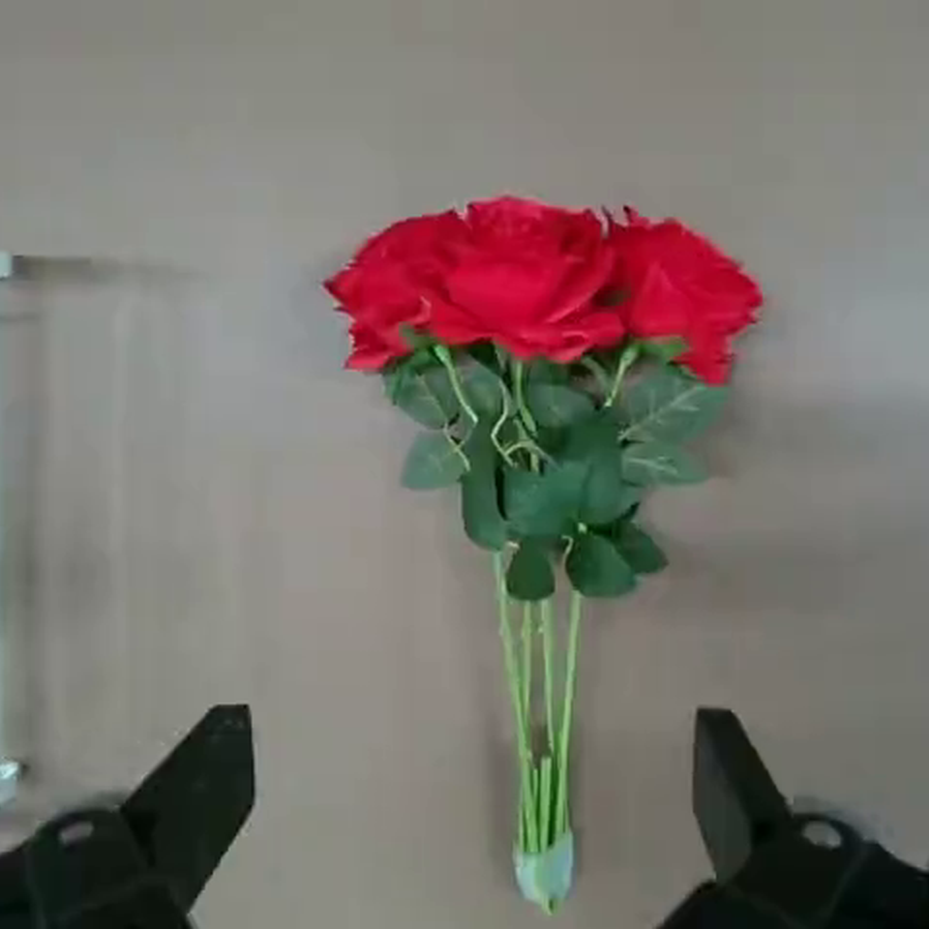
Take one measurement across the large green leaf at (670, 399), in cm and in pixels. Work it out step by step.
Actual size ≈ 3.8 cm
Opposite edges: (668, 440), (672, 368)
Size in the image = √((672 − 668)² + (440 − 368)²) = 72 px
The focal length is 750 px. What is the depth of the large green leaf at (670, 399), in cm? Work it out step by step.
Distance from the camera = focal length × actual size ÷ size in the image = 750 × 3.8 ÷ 72 = 39.6 cm
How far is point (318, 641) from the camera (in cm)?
43.7
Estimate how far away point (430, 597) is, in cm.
43.3
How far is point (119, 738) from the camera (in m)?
0.45
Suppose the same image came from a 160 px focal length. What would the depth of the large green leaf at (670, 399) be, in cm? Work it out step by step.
Distance from the camera = focal length × actual size ÷ size in the image = 160 × 3.8 ÷ 72 = 8.4 cm
